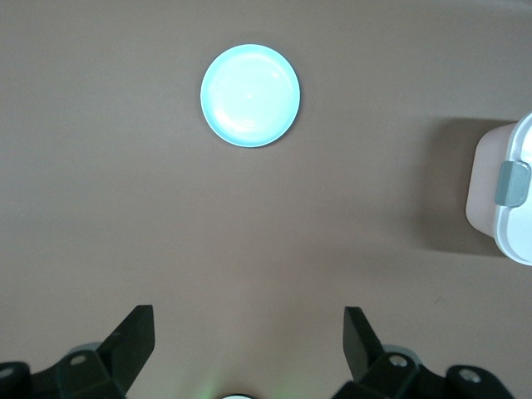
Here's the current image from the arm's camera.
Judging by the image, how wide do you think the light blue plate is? My estimate is 185 millimetres.
